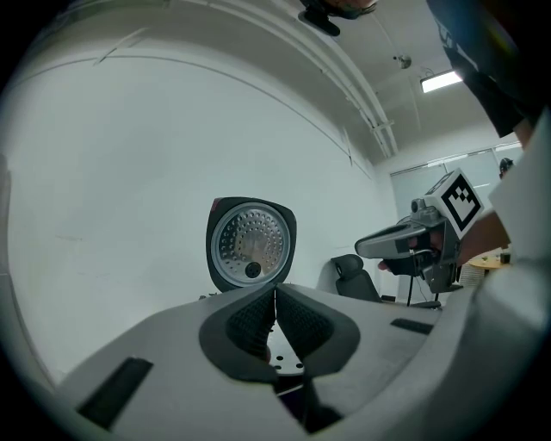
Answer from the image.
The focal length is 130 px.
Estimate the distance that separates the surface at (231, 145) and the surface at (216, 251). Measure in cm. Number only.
51.6

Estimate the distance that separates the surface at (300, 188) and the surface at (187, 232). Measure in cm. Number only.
66.3

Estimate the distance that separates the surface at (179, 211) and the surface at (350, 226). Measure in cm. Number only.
132.1

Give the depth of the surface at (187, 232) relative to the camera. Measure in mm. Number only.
419

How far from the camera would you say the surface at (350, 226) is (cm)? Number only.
115.7

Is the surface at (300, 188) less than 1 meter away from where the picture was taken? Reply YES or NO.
YES

